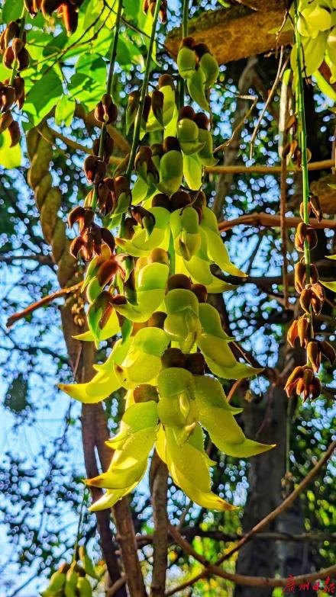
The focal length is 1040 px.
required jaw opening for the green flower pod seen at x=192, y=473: 2.1 cm
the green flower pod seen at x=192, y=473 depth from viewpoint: 56.1 cm
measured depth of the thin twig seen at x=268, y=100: 92.5 cm
